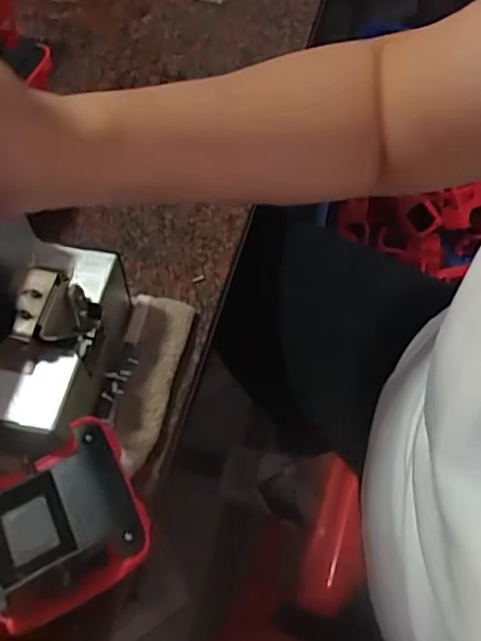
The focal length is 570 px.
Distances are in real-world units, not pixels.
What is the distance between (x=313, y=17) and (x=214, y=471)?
737 mm

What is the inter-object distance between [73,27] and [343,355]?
23.09 inches

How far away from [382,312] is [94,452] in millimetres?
628

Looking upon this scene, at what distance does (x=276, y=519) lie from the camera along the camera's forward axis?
81.5 cm

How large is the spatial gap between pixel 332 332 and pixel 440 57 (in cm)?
65.5

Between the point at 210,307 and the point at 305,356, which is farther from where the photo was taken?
the point at 305,356

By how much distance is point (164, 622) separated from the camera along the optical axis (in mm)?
966

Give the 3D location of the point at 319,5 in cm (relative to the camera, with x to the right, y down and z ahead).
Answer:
(9.8, -38.7, 65.0)

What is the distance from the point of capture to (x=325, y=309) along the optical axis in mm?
877

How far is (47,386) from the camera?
340 mm

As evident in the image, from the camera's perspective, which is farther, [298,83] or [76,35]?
[76,35]

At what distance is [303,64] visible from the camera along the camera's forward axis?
291 mm

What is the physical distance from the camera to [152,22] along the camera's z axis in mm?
626

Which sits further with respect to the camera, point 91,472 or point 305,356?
point 305,356

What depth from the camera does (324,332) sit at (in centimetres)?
88.7

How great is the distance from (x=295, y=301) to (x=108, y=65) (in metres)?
0.44

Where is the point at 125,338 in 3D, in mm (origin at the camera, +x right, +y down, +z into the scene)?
(-83, 11, 423)

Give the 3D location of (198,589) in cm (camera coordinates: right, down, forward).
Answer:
(-6.4, 43.8, 99.6)

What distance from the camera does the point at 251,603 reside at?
31.75 inches

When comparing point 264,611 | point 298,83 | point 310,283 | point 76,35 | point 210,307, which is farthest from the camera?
point 310,283

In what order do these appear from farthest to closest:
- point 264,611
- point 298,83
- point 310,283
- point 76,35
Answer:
point 310,283
point 264,611
point 76,35
point 298,83

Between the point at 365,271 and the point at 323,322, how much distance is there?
10.3cm

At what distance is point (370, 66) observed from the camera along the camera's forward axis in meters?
0.30
